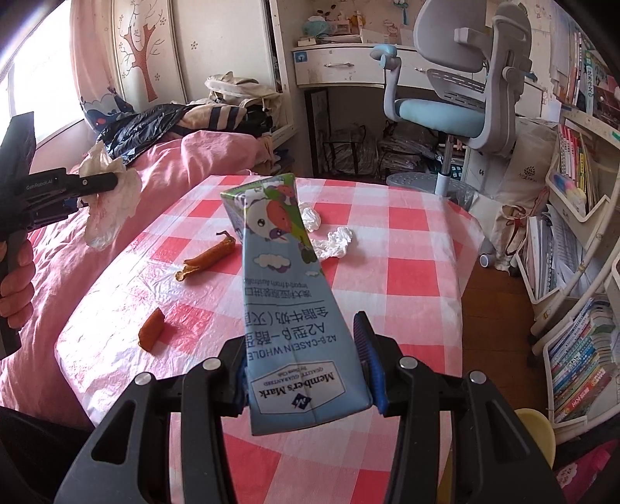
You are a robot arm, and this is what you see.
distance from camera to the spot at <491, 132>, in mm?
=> 367mm
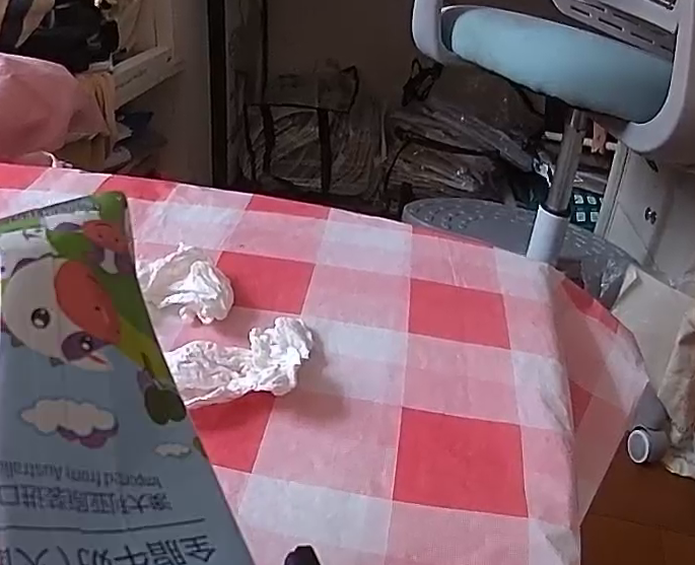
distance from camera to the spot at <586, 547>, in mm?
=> 743mm
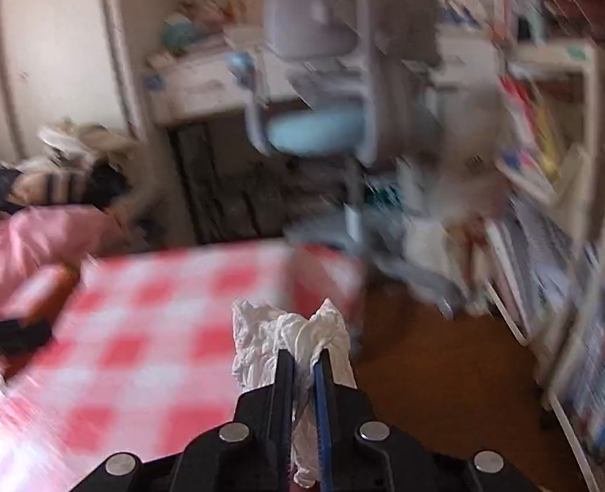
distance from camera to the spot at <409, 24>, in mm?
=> 549mm
